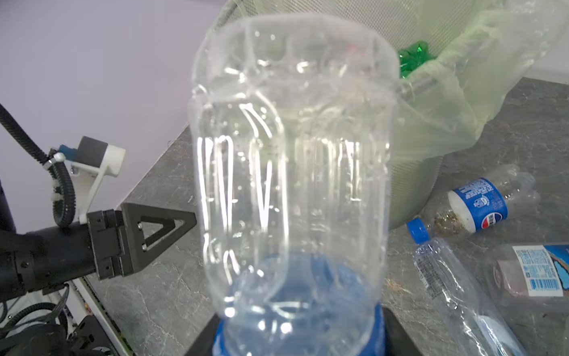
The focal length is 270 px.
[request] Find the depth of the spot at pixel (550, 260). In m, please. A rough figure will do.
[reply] 0.27m, roughly.
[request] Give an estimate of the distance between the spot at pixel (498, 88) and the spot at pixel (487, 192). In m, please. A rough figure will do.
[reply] Best guess: 0.19m.
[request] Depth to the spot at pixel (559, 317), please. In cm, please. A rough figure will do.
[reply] It's about 29cm away.
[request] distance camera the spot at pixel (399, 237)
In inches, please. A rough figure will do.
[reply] 16in or so.
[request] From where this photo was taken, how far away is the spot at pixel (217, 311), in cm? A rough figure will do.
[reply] Roughly 9cm.
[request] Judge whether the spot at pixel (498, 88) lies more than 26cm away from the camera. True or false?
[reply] false
